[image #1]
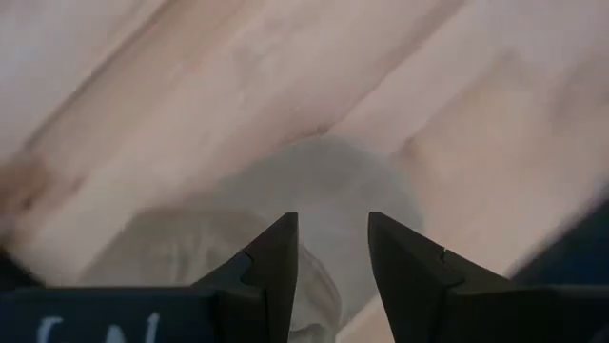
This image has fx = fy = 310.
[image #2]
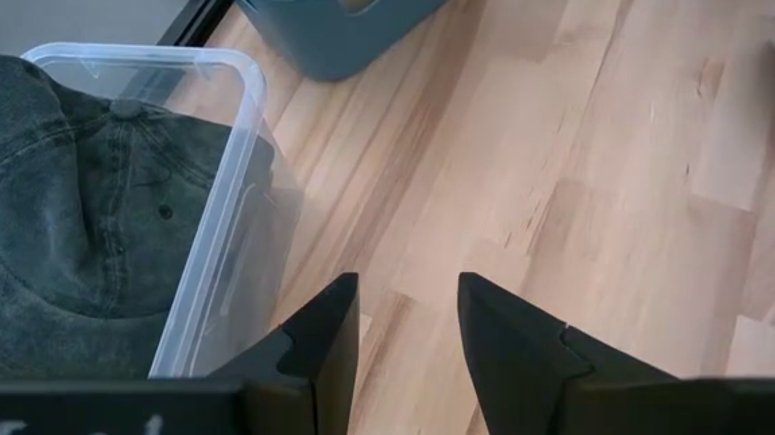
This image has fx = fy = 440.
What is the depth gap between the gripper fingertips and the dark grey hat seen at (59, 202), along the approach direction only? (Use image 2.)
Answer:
11.3 centimeters.
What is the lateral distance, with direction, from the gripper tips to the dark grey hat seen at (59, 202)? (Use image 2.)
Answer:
Left by 16.9 centimeters.
